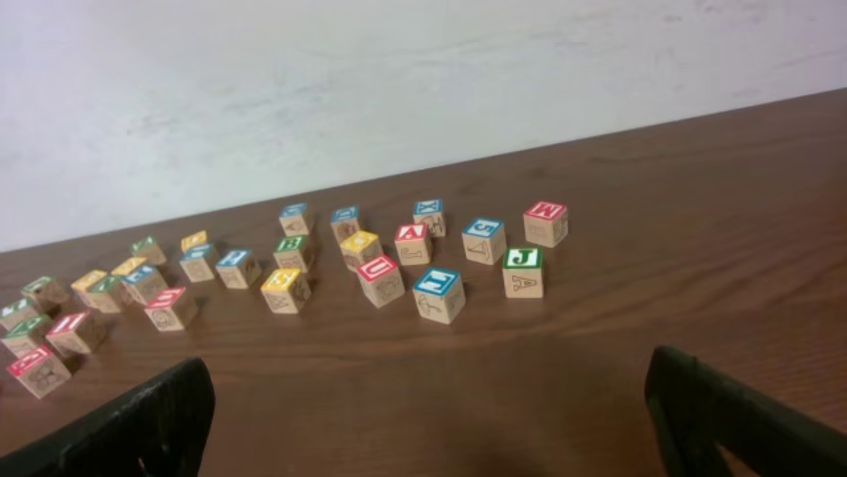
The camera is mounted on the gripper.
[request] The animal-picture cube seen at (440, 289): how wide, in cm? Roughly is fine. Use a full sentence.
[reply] To fit around the animal-picture cube seen at (440, 289), the fingers should spread 4 centimeters.
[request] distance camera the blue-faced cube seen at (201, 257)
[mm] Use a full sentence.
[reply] The distance between the lens and the blue-faced cube seen at (201, 257) is 476 millimeters.
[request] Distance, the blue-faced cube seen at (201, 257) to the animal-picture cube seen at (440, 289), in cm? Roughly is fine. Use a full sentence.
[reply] As the crow flies, the blue-faced cube seen at (201, 257) to the animal-picture cube seen at (440, 289) is 29 centimeters.
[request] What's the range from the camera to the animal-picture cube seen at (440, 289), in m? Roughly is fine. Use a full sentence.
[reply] The animal-picture cube seen at (440, 289) lies at roughly 0.34 meters from the camera.
